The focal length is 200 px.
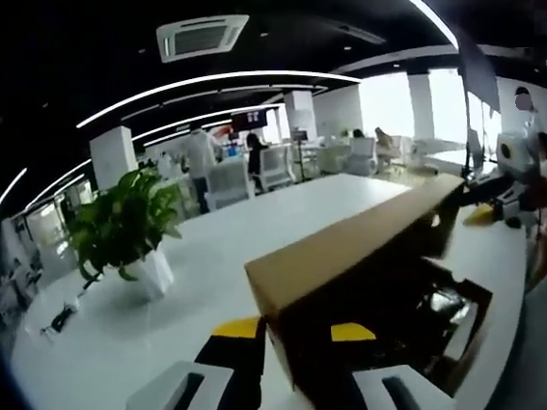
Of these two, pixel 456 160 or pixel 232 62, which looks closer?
pixel 456 160

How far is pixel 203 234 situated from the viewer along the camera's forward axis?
31.02 inches

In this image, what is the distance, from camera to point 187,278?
521 millimetres

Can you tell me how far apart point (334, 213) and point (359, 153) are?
2.63 meters

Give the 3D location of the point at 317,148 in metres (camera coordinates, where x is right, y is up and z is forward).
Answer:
(0.789, 1.051, 3.574)

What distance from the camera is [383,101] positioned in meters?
3.97

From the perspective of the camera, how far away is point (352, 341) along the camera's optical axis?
0.07 meters

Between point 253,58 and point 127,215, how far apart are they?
4145mm

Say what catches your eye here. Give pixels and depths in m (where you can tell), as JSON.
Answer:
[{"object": "long white table", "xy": [198, 270], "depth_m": 0.550}, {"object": "open box", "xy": [463, 342]}]

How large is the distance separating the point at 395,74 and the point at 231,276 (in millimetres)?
5227

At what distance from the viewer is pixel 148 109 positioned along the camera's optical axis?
3908 millimetres

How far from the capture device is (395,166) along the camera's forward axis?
392.0cm

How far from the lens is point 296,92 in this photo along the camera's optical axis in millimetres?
5127

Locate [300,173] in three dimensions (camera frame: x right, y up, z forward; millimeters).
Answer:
(574, 690, 4356)

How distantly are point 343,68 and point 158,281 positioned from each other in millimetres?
5074

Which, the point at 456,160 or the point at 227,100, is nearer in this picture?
the point at 456,160

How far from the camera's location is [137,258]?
395 mm

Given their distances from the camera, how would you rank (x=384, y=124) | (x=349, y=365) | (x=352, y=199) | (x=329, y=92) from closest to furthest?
(x=349, y=365) < (x=352, y=199) < (x=384, y=124) < (x=329, y=92)
